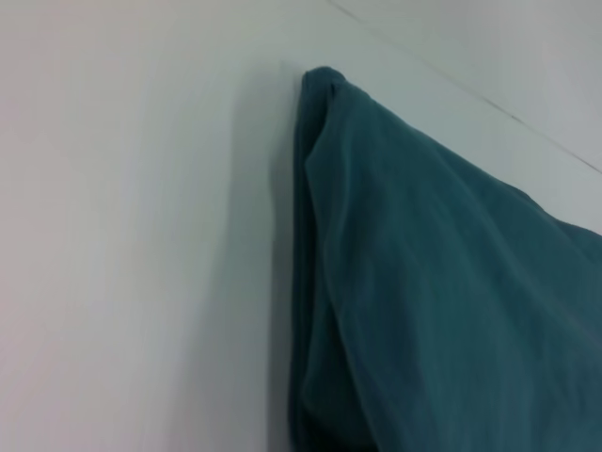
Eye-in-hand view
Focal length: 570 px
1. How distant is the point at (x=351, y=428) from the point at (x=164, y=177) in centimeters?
11.3
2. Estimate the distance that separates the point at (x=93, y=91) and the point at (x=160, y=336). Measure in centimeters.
9.5
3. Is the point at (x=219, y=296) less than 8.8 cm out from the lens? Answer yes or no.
no
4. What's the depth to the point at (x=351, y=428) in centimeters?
19.0
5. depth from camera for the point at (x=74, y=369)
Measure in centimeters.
17.0
